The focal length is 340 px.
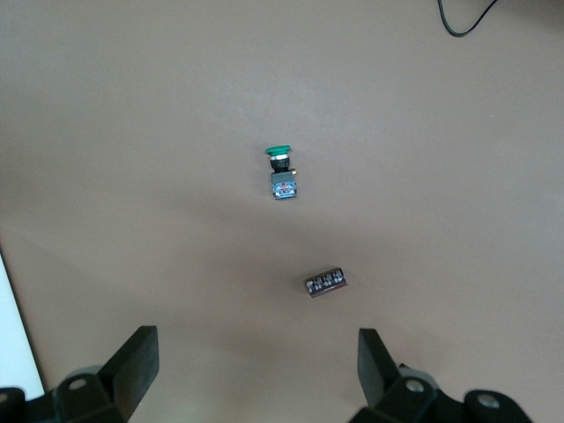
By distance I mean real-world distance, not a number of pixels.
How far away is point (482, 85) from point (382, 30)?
0.17 meters

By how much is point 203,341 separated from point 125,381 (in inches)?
19.73

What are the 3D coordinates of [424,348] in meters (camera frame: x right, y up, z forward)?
(0.242, -0.234, 0.585)

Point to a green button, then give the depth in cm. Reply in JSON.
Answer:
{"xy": [282, 169], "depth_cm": 52.1}

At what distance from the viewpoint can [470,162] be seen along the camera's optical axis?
21.03 inches

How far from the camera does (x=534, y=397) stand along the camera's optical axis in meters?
0.60

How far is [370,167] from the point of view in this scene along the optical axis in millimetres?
537

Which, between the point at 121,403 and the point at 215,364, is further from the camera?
the point at 215,364

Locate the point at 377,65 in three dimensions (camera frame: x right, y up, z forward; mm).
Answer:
(141, 223, 513)

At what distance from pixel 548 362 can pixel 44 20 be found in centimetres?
98.7

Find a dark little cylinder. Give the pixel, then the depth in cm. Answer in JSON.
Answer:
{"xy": [326, 283], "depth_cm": 54.2}

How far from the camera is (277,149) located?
51.1 centimetres

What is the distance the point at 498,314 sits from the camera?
1.881 feet

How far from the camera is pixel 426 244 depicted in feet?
1.82

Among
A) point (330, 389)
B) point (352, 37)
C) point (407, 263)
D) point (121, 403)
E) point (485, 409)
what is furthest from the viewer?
point (330, 389)

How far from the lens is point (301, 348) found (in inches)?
23.06

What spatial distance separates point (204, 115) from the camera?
52.6cm

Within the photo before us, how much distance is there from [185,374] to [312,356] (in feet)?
0.74

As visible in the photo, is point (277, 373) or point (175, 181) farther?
point (277, 373)
